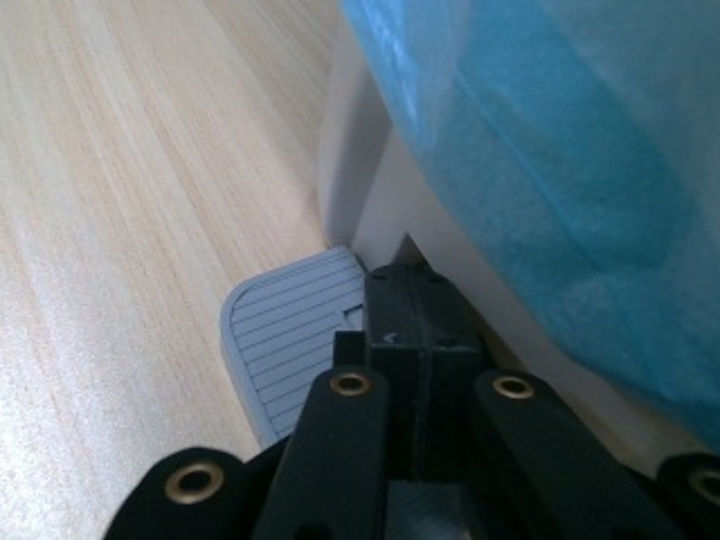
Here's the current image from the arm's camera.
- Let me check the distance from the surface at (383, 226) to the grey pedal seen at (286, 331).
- 3.3 centimetres
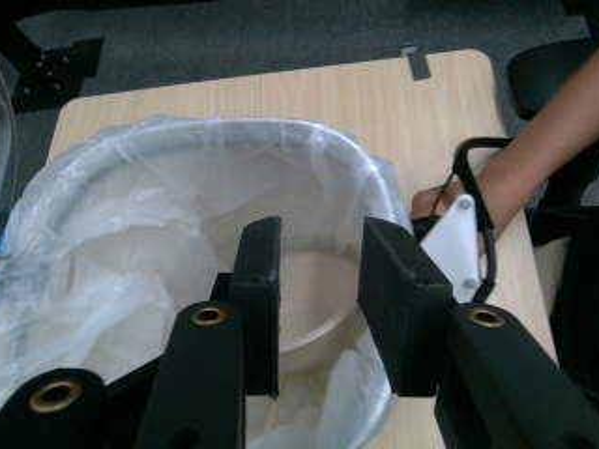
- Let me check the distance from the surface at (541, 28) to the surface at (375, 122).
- 116.9 centimetres
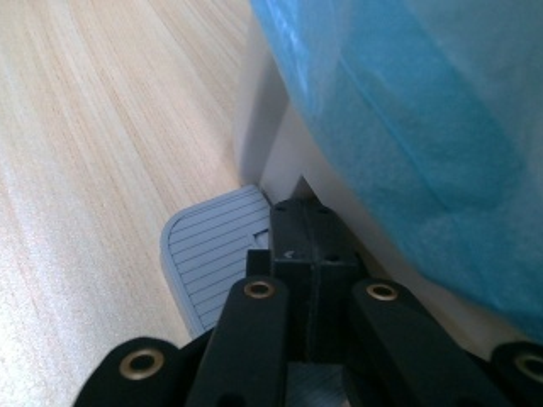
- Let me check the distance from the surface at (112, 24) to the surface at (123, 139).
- 6.6 centimetres
